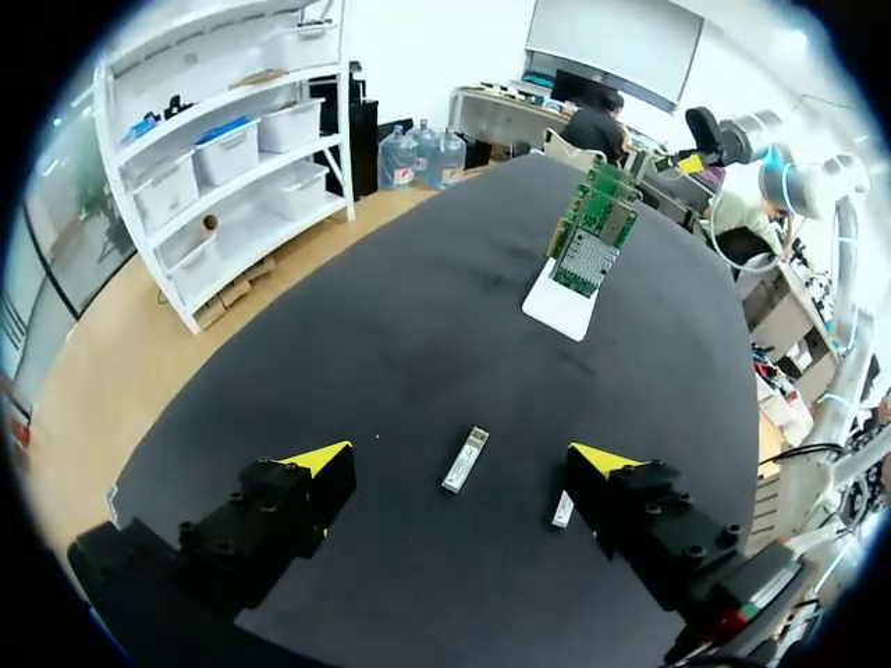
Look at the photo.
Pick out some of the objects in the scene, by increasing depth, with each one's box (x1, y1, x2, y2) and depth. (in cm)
green circuit board: [547, 159, 640, 296], 26.2 cm
white plastic stand: [522, 259, 599, 341], 33.6 cm
white storage bin: [259, 99, 323, 153], 90.2 cm
white metal shelf: [184, 193, 347, 313], 118.4 cm
white storage bin: [266, 161, 329, 220], 119.4 cm
black cabinet: [310, 82, 379, 199], 131.5 cm
white chair: [543, 128, 606, 173], 154.0 cm
clear plastic water jug: [377, 125, 416, 189], 168.8 cm
clear plastic water jug: [407, 118, 439, 180], 177.4 cm
clear plastic water jug: [427, 128, 466, 189], 181.8 cm

